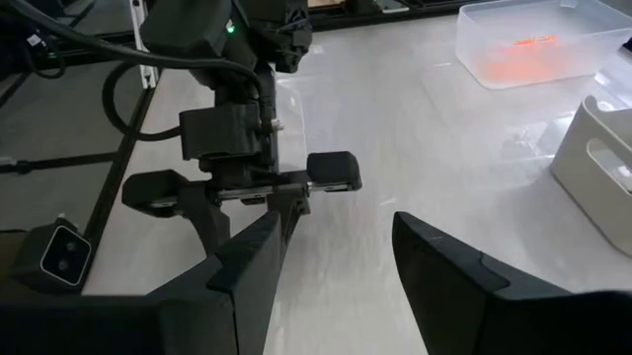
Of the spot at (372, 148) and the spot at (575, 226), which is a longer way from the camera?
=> the spot at (372, 148)
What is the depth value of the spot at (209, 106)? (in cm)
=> 46.5 cm
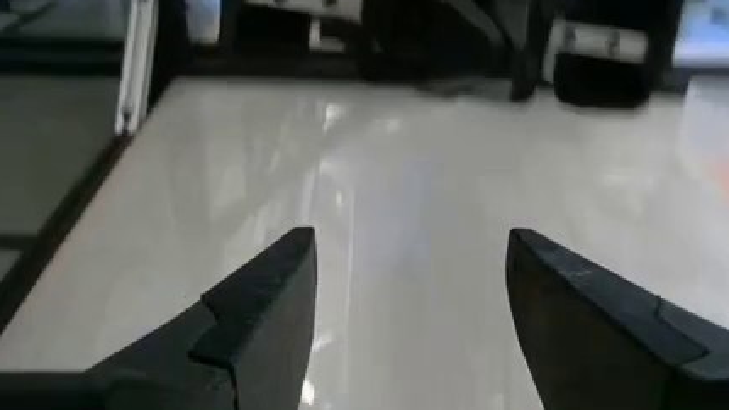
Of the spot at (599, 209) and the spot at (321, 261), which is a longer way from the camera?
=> the spot at (599, 209)
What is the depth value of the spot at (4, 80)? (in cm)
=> 56.7 cm
